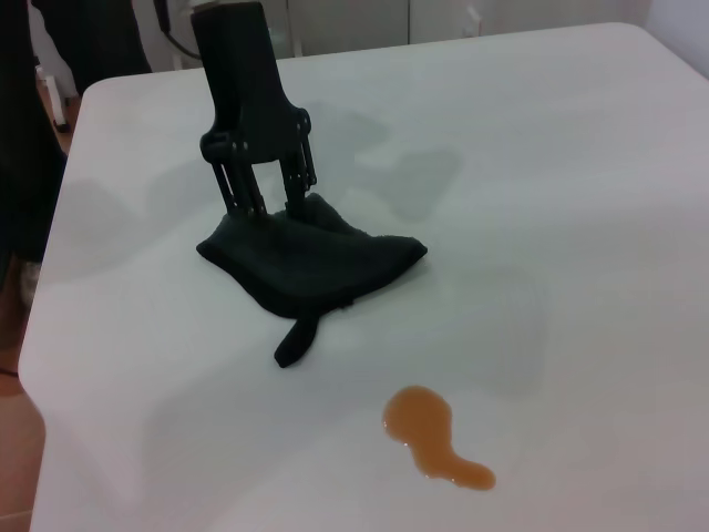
distance from camera to the spot at pixel (175, 218): 51.8 cm.
the orange-brown liquid blotch at (434, 440) camera depth: 36.8 cm.
the spot at pixel (538, 493) camera range: 34.4 cm.
distance camera to the spot at pixel (242, 51): 40.5 cm.
the spot at pixel (281, 499)/the spot at pixel (259, 112) farther from lens: The spot at pixel (259, 112).
the spot at pixel (363, 391) observed depth: 39.3 cm.
the orange-brown liquid blotch at (434, 440)–the spot at pixel (175, 218) distance: 27.2 cm.
measured depth of the spot at pixel (221, 307): 44.8 cm.
